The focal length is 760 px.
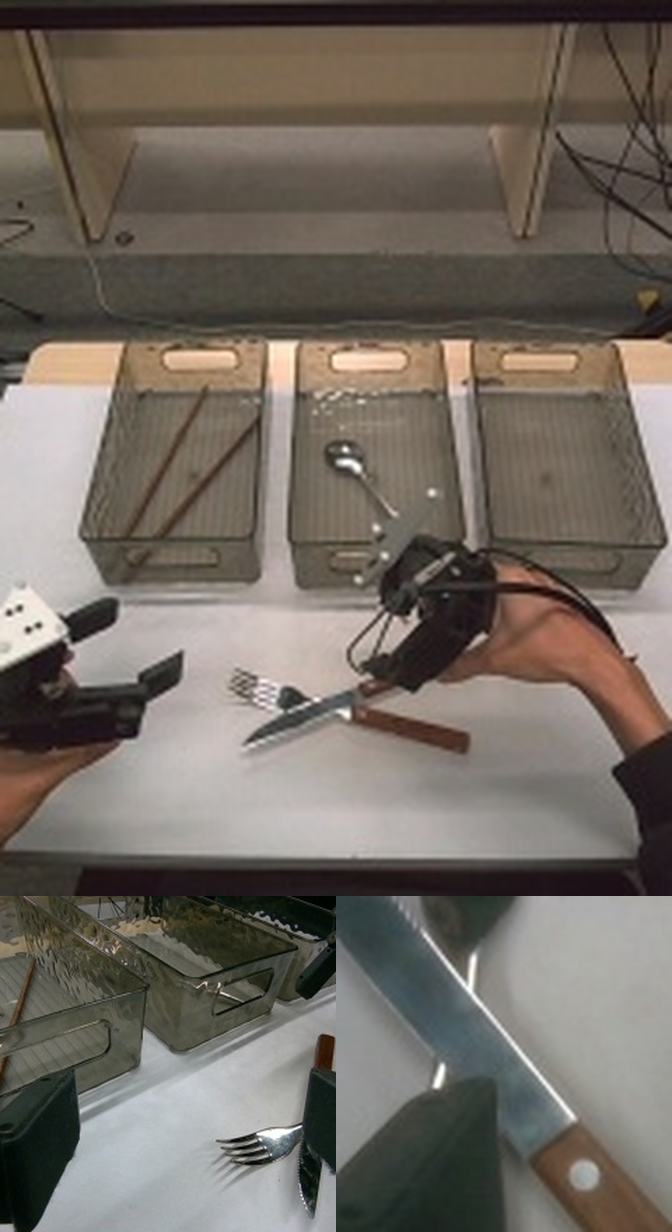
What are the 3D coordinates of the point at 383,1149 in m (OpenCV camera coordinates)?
(-0.012, 0.009, 0.083)

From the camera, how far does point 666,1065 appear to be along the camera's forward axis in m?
0.163

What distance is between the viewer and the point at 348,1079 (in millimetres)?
175

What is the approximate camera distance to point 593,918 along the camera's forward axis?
17.3 centimetres

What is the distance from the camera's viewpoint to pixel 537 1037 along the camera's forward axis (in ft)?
0.557

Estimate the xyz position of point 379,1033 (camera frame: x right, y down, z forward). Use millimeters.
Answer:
(-26, -6, 176)

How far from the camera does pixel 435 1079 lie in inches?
6.59

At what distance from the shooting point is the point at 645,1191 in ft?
0.519

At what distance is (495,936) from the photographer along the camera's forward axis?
0.176m

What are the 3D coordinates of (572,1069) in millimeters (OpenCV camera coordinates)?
(15, 1, 167)

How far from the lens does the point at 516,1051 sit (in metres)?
0.158

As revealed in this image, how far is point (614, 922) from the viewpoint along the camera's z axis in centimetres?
17.2

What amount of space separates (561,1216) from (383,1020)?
0.191 feet

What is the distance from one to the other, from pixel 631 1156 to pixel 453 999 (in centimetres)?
4.9
